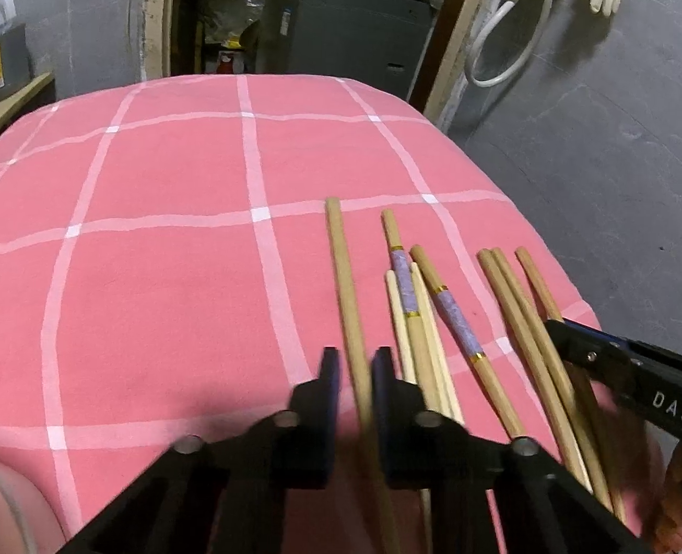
What depth would a depth sensor at the camera report for point 409,393? Roughly is fine. Reply in plain English.

Looking through the camera, point 409,393 is about 9 centimetres away.

depth from camera for point 112,390
Roughly is fine. Reply in plain English.

As far as I can tell, point 112,390 is 9 centimetres from the camera.

Which of these two is further from the camera: point 361,266, point 422,353? Reply in plain English.

Of the pair point 361,266 and point 422,353, the one farther out is point 361,266.

As seen in the photo, which lies farther from the camera: point 377,195 or point 467,180? Reply in plain English.

Out of point 377,195 and point 467,180, the one further from the camera is point 467,180.

What's the depth to point 299,141? Roughly is fine. Reply in plain English.

Point 299,141 lies at roughly 21 centimetres from the camera.

